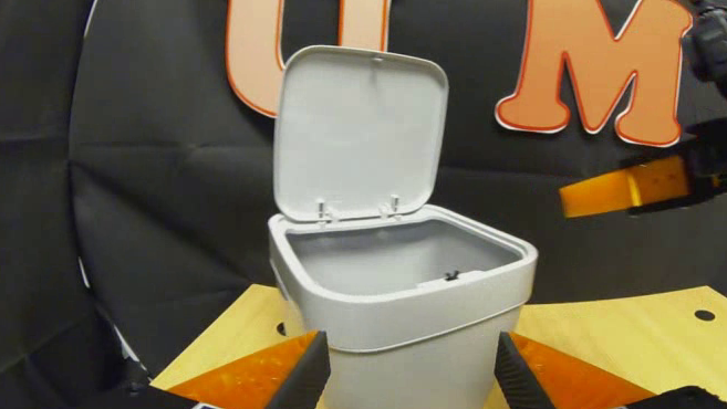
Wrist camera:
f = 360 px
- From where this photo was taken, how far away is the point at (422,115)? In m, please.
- 0.455m.
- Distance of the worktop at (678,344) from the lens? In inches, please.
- 17.8in.
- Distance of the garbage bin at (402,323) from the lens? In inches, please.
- 9.9in.
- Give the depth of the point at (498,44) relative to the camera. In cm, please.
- 48.3cm.
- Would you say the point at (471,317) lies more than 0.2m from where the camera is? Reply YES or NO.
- YES.
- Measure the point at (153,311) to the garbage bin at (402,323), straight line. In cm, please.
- 81.4cm.
